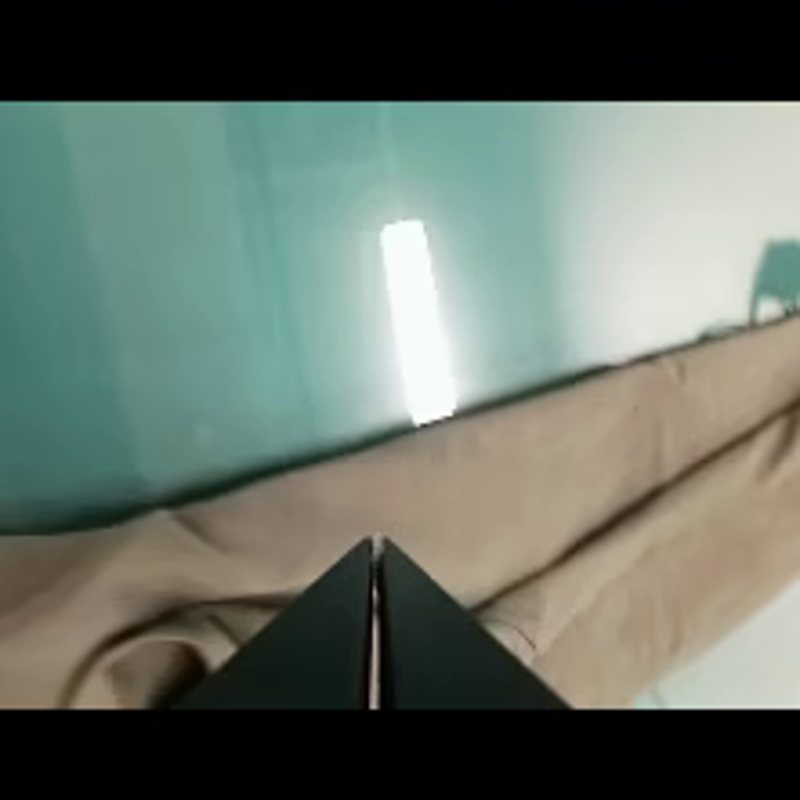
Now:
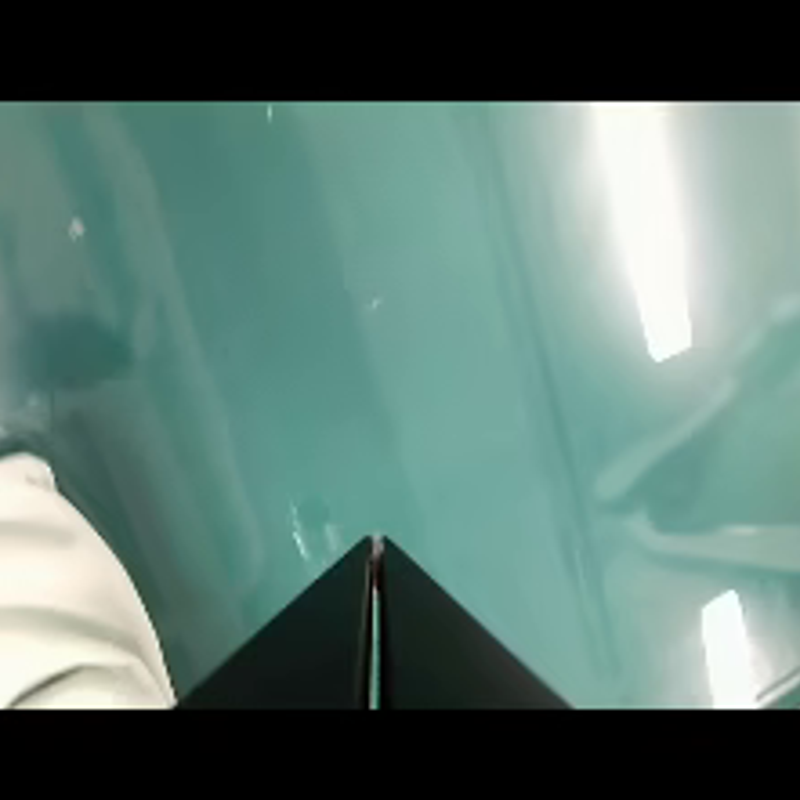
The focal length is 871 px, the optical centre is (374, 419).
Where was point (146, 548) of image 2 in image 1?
out of view
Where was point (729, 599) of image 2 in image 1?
out of view
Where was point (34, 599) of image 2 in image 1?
out of view
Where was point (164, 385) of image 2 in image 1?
out of view
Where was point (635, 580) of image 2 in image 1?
out of view
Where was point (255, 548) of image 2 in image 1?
out of view
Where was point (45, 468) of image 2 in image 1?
out of view
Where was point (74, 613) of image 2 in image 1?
out of view
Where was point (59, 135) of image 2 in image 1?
out of view
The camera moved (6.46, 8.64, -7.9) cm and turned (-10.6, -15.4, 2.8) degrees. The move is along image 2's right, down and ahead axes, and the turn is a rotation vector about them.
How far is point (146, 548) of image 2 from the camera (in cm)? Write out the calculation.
In image 1: out of view, so can't triangulate
Depth by eye: about 39.3 cm
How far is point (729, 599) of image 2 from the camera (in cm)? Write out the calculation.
In image 1: out of view, so can't triangulate
Depth by eye: about 54.1 cm
